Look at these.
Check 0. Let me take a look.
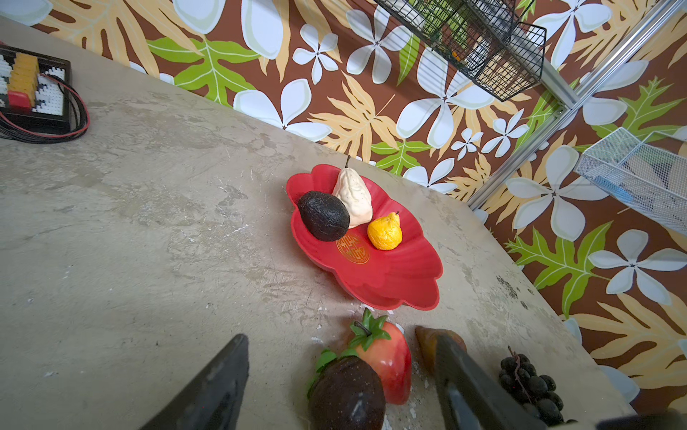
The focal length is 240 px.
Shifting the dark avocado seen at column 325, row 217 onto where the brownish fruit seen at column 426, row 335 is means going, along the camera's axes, 0.125 m right, 0.135 m down and 0.019 m back.
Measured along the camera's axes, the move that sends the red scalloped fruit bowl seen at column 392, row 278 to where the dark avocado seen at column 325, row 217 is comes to 0.097 m left, 0.087 m up and 0.049 m back.
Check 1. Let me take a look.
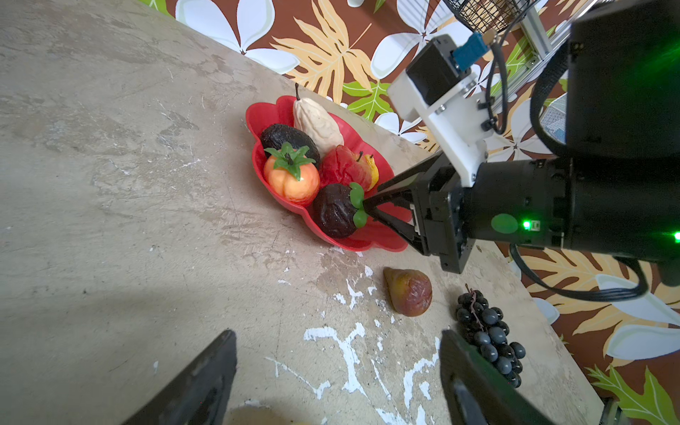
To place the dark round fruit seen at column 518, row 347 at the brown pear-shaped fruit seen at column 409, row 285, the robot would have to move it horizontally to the left in the image.
